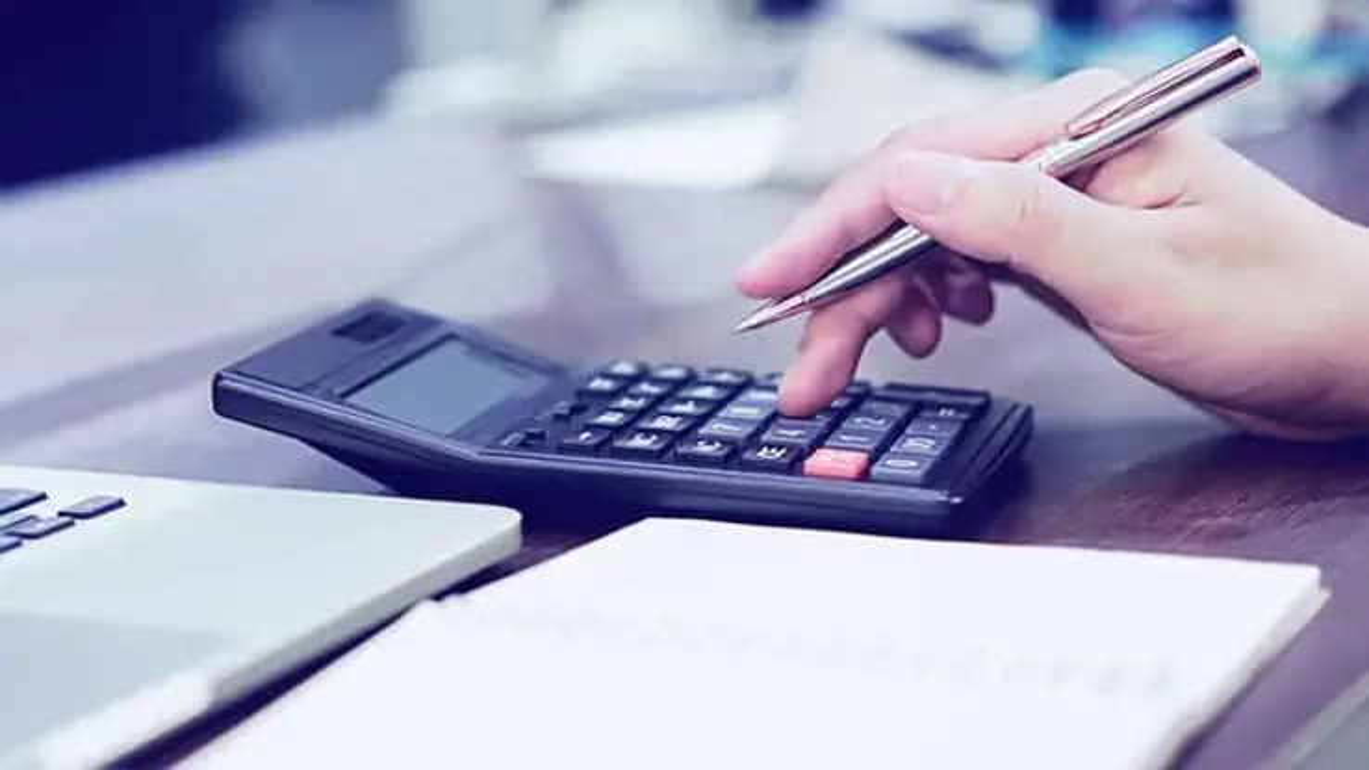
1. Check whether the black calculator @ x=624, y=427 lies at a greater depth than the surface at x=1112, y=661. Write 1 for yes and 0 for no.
1
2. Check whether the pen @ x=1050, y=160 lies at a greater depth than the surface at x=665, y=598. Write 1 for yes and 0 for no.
1
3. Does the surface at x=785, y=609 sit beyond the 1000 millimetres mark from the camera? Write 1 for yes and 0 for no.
0
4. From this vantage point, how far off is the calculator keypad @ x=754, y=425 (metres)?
That's 0.737 metres.
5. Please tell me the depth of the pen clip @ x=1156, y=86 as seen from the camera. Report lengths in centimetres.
Estimated at 74.4 centimetres.
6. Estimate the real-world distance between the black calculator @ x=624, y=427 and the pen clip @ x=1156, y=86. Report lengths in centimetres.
approx 13.7 centimetres
